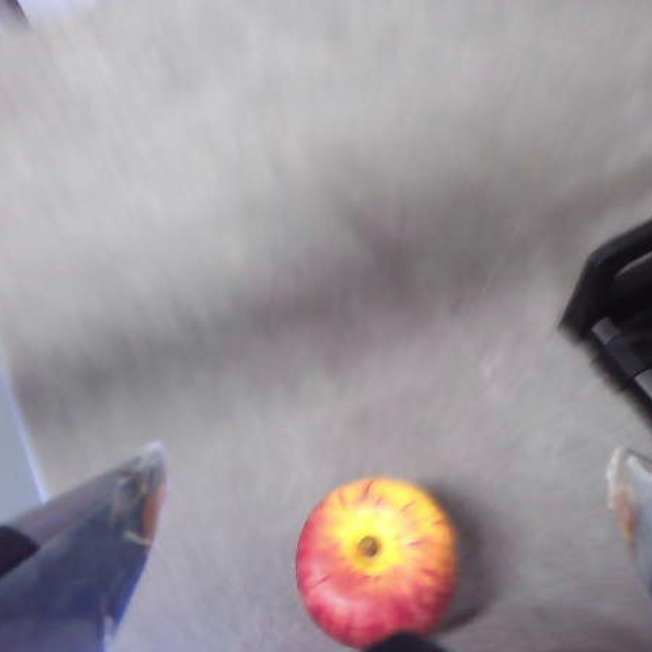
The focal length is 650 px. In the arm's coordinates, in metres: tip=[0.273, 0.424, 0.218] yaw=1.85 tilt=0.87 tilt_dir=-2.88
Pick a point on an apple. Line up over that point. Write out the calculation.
Apple: pixel (378, 557)
Going straight down, the gripper lands at: (382, 577)
Gap right in the picture ≈ -0.002 m
Gap up in the picture ≈ 0.008 m
Picture right, in the arm's axes = (cos(yaw), sin(yaw)) = (cos(1.85), sin(1.85)) = (-0.276, 0.961)
Picture up, in the arm's axes = (-sin(yaw), cos(yaw)) = (-0.961, -0.276)
Move = gap right × picture right + gap up × picture up = -0.002 × (-0.276, 0.961) + 0.008 × (-0.961, -0.276) = (-0.007, -0.004) m
Target = tip + move = (0.273, 0.424) + (-0.007, -0.004) = (0.266, 0.420) m
Distance to move = √((-0.007)² + (-0.004)²) = 0.008 m
Lined up to begin with (within 0.02 m)? 0.008 < 0.02, so yes
